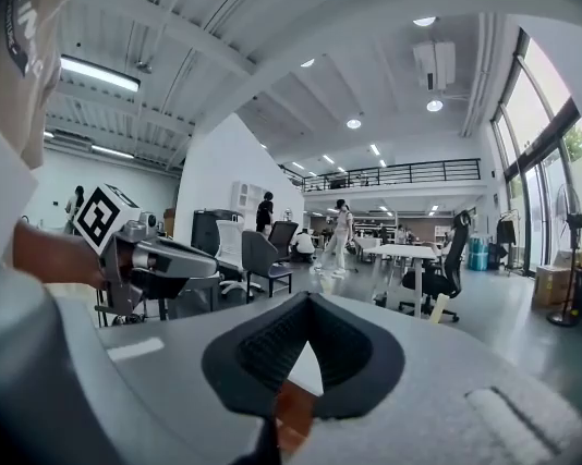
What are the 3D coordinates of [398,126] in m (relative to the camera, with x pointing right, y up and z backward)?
(3.853, 3.793, -4.509)

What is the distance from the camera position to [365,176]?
5.85m

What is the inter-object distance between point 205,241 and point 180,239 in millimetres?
417

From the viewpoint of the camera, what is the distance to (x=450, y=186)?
3.71 meters

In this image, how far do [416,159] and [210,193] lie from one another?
645.2 centimetres

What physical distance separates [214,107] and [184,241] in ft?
6.38

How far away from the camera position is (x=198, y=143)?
2.28 meters

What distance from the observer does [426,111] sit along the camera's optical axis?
367.0cm

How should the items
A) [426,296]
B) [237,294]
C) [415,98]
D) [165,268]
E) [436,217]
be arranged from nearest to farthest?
1. [165,268]
2. [426,296]
3. [237,294]
4. [415,98]
5. [436,217]

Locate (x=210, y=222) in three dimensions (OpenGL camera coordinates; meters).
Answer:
(-1.102, 0.120, -2.179)

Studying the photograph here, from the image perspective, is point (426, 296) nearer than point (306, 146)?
Yes

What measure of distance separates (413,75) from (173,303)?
6.44 m

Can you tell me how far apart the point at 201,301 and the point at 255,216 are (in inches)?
108.39

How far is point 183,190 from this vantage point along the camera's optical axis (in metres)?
2.25

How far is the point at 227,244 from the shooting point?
72.81 inches

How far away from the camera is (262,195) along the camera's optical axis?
4.07 meters

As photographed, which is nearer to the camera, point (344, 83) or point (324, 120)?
point (344, 83)

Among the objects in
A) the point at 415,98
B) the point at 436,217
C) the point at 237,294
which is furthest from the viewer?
the point at 436,217

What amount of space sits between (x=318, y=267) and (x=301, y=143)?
5851 mm

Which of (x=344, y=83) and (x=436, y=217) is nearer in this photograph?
(x=344, y=83)

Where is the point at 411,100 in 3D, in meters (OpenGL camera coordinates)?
(3.842, 4.223, -3.509)

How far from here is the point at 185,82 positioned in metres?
1.38

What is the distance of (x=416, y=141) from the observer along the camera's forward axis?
4.38m
